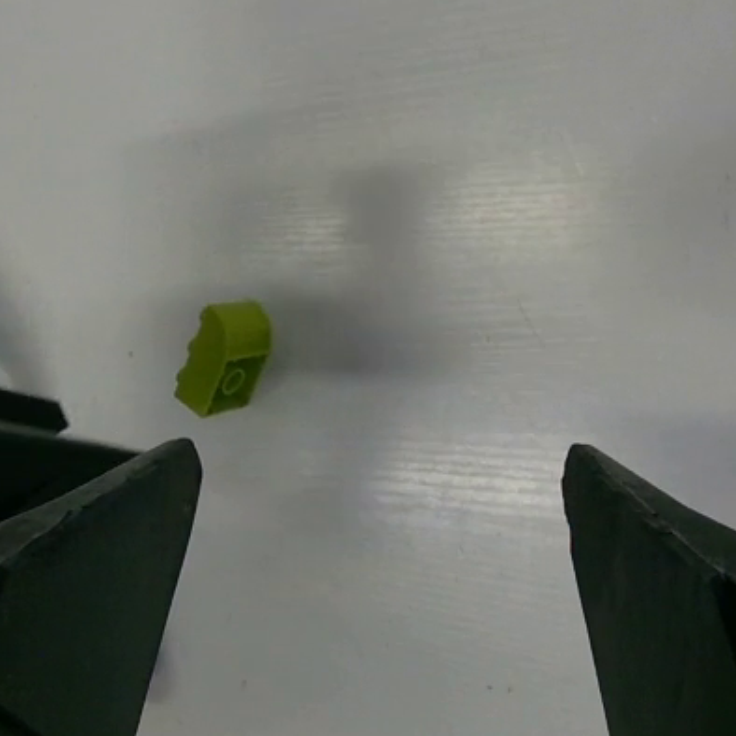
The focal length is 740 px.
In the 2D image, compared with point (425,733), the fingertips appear higher.
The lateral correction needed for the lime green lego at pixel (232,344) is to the left.
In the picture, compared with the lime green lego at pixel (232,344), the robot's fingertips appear lower.
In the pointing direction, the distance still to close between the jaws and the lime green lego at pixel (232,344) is 13 cm.
